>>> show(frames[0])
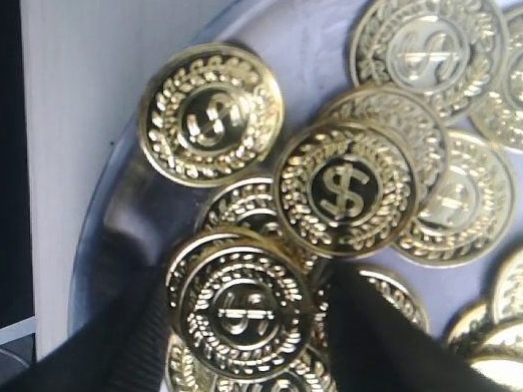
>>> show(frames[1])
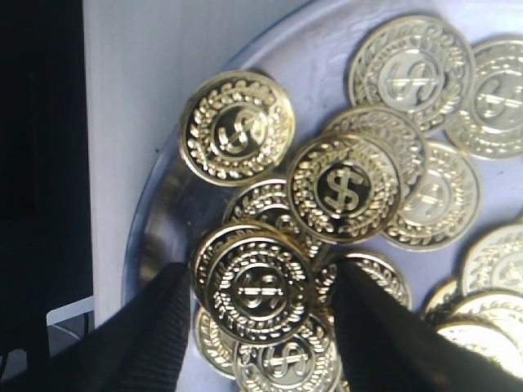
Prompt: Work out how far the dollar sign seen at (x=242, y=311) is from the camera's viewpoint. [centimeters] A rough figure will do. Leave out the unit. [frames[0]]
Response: 13

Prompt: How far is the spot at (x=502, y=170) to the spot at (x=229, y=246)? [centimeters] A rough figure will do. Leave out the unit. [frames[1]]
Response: 9

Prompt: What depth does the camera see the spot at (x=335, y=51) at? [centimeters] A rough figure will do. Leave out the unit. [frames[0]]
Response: 12

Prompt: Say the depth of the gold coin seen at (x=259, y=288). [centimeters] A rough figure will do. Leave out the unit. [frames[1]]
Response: 13

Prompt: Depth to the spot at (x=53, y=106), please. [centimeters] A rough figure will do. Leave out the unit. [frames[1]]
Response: 14

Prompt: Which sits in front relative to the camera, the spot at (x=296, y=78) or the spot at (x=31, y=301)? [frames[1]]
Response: spot at (x=296, y=78)

